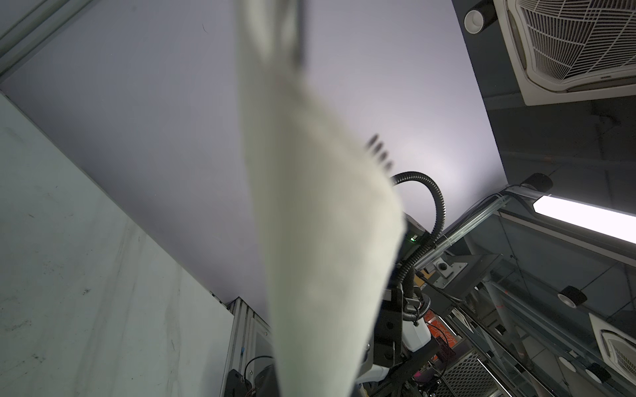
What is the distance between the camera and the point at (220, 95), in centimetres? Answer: 54.6 centimeters
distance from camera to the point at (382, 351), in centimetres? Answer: 20.4 centimeters
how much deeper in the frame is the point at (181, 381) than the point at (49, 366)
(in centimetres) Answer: 12.4 centimeters
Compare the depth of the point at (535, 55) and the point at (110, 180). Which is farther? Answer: the point at (535, 55)
